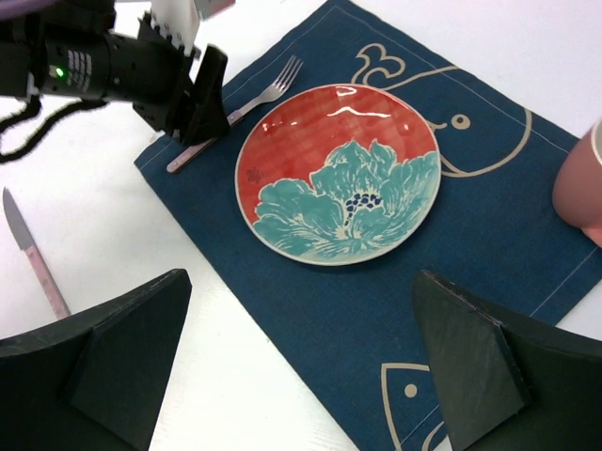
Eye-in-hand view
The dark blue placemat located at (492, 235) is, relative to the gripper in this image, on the right.
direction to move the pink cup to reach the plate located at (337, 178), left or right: left
